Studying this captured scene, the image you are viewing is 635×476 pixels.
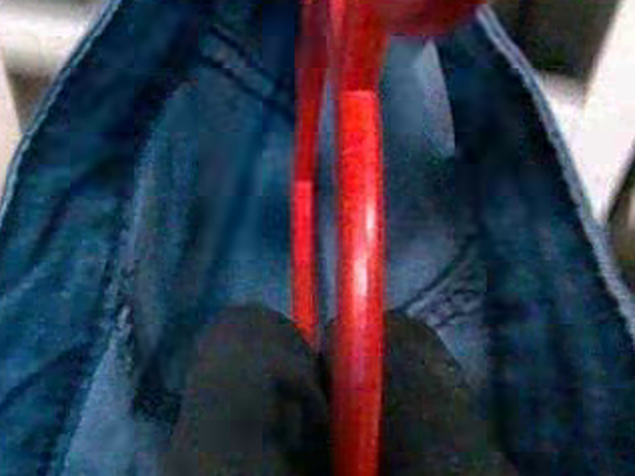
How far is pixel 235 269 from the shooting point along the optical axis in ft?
0.563

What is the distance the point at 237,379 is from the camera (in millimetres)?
71

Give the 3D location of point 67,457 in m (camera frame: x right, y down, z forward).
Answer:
(-0.049, 0.043, 0.155)

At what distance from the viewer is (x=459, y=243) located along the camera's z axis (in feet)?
0.518

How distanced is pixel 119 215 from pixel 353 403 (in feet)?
0.348

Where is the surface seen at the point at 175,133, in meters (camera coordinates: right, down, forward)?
(-0.029, -0.021, 0.165)

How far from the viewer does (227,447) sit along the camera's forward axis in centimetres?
6.3

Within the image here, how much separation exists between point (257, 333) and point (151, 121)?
0.092 m

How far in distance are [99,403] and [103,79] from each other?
0.063 metres

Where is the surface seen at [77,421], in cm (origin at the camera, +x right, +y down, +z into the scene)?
(-4.8, 3.6, 15.6)

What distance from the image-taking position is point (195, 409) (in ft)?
0.228

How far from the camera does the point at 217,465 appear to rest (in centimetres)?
6.2

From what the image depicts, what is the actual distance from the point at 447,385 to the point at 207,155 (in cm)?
10.8

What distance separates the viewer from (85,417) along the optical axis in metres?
0.156

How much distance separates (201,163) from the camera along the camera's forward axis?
17.0cm

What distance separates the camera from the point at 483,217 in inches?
6.08
